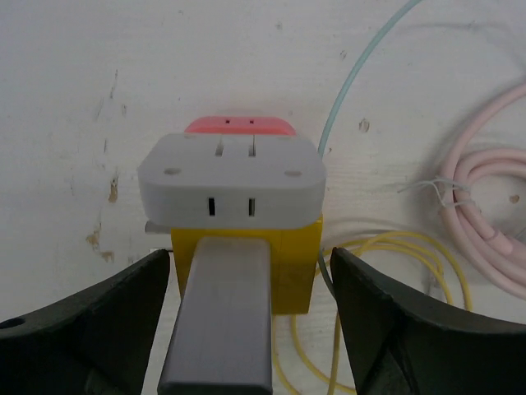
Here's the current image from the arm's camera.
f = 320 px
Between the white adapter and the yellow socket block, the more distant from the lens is the yellow socket block.
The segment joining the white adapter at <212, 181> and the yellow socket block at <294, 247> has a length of 4.4 cm.
